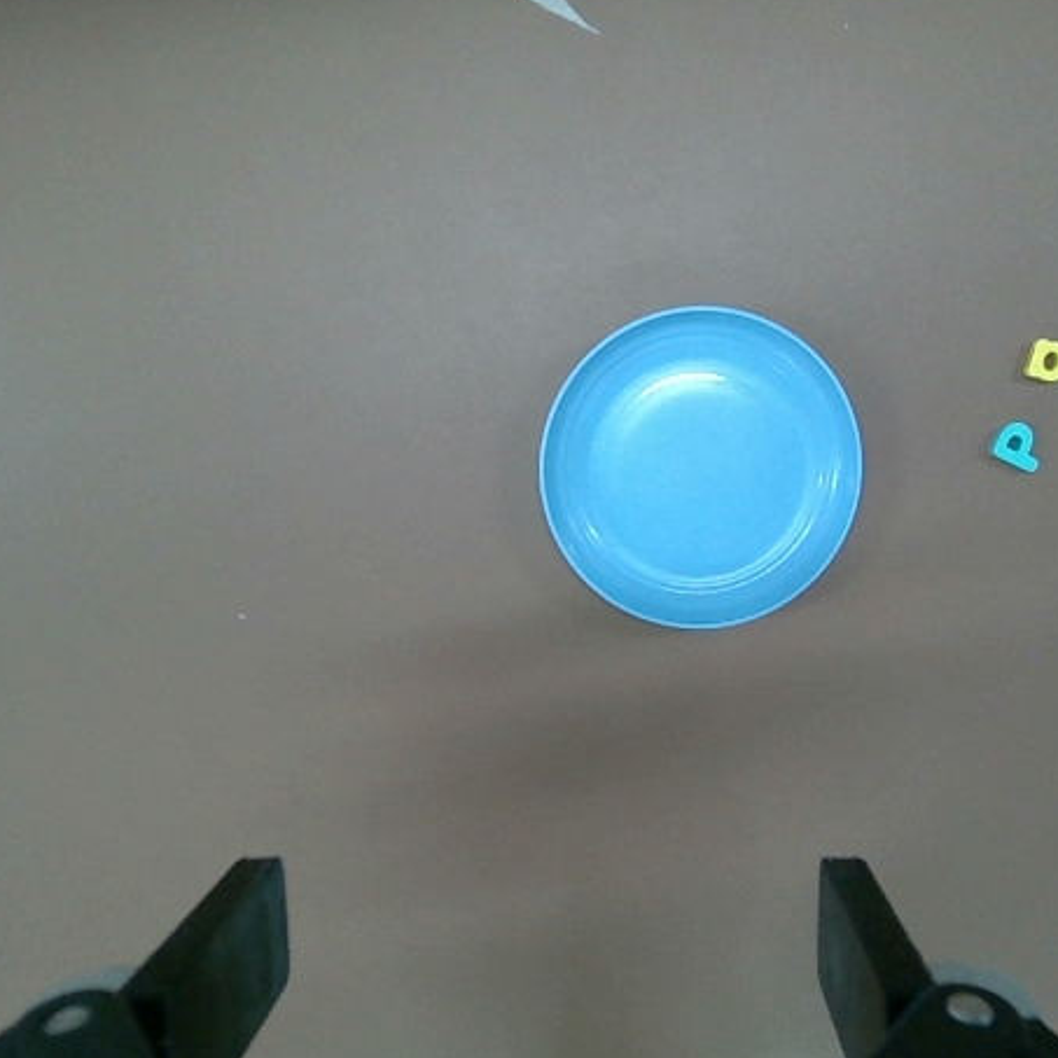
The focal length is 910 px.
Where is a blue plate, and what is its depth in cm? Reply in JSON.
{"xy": [701, 465], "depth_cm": 56.9}
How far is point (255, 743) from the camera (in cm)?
60.6
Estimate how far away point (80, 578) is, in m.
0.590
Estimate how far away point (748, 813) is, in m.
0.613
